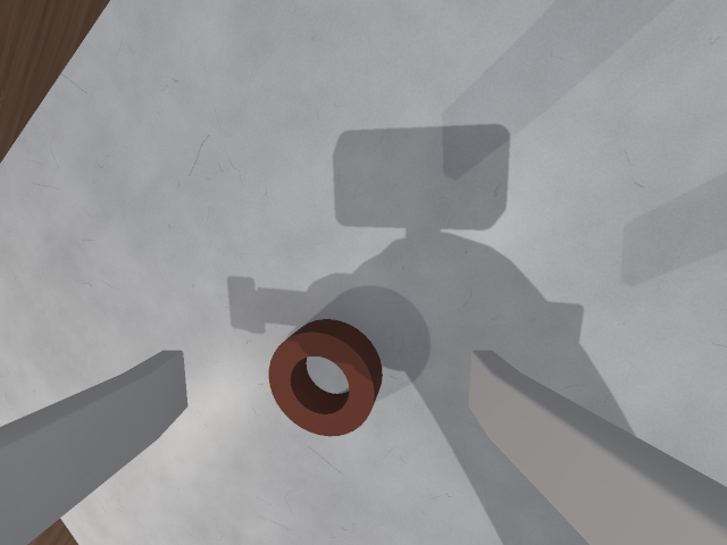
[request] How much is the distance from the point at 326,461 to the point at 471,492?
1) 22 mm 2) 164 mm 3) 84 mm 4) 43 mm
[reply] 3
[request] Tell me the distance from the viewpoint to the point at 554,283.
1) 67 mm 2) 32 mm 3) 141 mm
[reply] 3
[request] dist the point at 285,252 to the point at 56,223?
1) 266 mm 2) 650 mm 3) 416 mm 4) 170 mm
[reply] 4
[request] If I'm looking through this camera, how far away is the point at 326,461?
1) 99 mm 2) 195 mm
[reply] 2
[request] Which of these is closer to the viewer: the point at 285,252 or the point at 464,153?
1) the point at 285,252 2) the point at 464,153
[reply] 2
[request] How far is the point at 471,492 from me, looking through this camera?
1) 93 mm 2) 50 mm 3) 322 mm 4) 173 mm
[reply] 4
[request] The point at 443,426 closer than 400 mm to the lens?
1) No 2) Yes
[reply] 2
